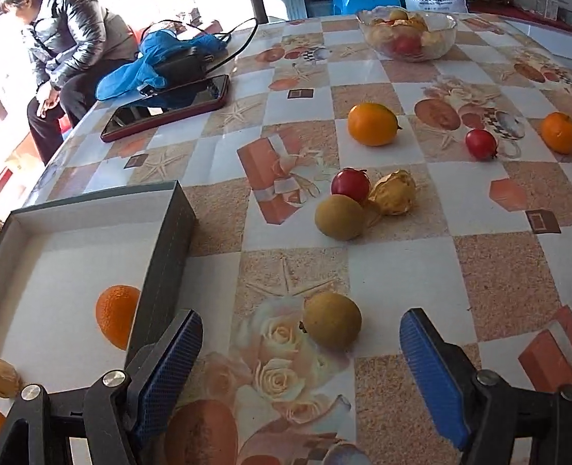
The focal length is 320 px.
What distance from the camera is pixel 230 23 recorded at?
3.871 ft

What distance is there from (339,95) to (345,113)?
34 mm

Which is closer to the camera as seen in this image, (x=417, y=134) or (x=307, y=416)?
(x=307, y=416)

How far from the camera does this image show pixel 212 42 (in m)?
0.394

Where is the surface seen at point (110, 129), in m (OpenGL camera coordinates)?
(-0.211, 0.122, -0.326)

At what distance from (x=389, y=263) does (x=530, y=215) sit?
4.31 inches

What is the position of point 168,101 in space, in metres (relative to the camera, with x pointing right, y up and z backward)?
(-0.140, 0.155, -0.336)

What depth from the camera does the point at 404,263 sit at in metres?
0.166

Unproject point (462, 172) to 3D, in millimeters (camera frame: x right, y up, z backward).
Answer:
(124, 43, -198)

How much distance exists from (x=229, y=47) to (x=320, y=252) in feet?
1.362

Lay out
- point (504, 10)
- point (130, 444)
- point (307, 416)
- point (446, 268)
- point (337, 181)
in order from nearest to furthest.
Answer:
point (130, 444) < point (307, 416) < point (446, 268) < point (337, 181) < point (504, 10)

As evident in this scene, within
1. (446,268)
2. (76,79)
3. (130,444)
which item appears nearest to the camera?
(130,444)

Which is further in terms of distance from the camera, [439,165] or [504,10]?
[504,10]

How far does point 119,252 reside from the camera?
0.208m

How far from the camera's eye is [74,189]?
0.282m

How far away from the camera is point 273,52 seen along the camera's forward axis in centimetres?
38.7

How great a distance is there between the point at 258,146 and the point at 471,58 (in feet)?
1.003

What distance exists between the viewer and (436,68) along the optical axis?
0.299m

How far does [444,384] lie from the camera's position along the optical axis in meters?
0.071

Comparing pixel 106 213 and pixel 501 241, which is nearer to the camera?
pixel 501 241

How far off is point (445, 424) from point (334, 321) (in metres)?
0.074

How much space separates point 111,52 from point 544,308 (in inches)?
59.97

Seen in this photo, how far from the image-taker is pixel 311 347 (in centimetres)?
14.8
